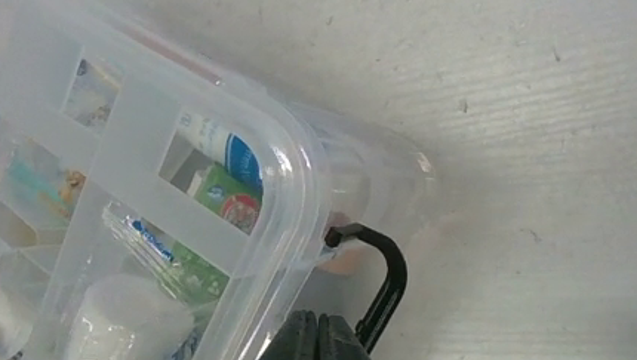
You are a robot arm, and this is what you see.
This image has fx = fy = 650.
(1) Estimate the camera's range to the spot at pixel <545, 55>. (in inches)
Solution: ~9.8 inches
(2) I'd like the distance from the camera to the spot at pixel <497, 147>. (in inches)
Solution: ~10.1 inches
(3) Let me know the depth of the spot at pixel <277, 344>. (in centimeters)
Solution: ~11.5 centimeters
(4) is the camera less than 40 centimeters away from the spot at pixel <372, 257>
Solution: yes
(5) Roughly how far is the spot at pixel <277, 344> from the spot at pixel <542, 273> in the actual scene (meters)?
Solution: ~0.162 meters
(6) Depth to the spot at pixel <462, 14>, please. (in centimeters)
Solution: ~26.3 centimeters
